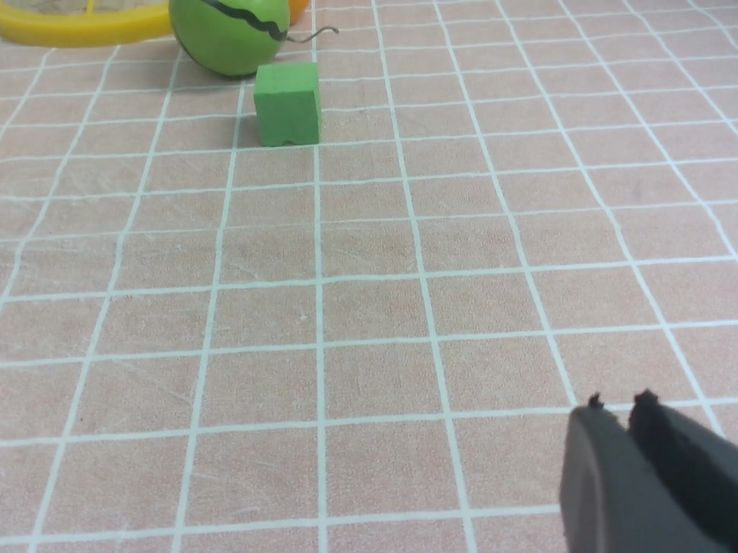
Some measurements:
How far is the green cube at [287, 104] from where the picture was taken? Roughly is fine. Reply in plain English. About 15 inches.
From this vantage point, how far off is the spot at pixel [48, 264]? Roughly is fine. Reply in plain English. Around 13 inches.
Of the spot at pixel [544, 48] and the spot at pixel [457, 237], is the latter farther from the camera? Nope.
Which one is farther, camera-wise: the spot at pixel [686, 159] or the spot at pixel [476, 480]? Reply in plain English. I'd go with the spot at pixel [686, 159].
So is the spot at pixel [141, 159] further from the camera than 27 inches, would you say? Nope.
